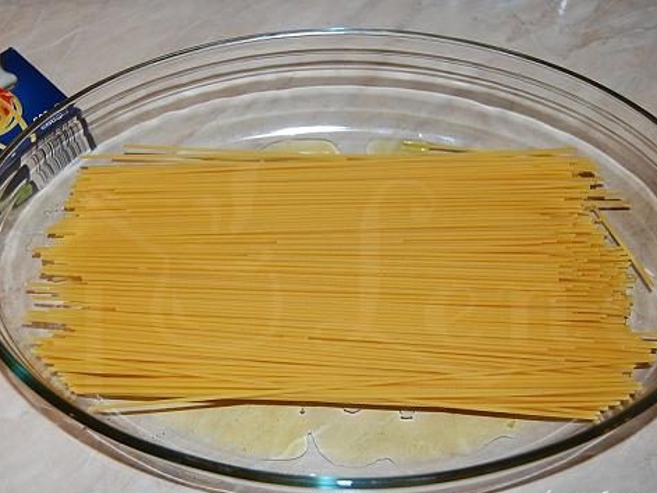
Input: How far does the bundle of dry spaghetti lie from the point of view of this shot?
Output: 57 cm
Input: Determine whether the spot at (202, 183) is positioned at a distance of less than 120 cm from the camera. (yes/no)
Output: yes
Input: So how far away from us is the spot at (622, 446) in this picture?
Output: 56 cm
Input: depth of the spot at (501, 364)
Output: 55 cm
Input: Distance of the spot at (293, 220) from the lens?
Output: 59 cm
Input: I need the actual distance from the bundle of dry spaghetti seen at (340, 284) to the spot at (202, 183), not the on-screen one.
Output: 9 cm
